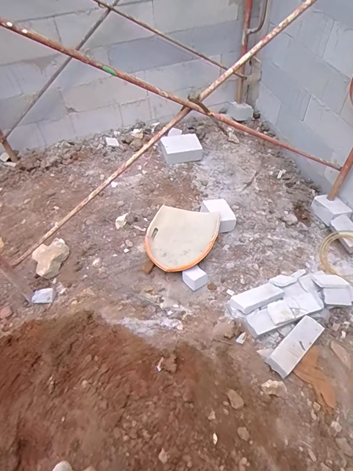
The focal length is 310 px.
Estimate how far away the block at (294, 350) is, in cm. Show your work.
Endpoints: (316, 320), (273, 371)
True span ≈ 30.1 cm
Apparent span = √((316 - 273)² + (371 - 320)²) = 67 px
Distance from the camera = focal length · true span / apparent span = 310 · 30.1 / 67 = 139.3 cm
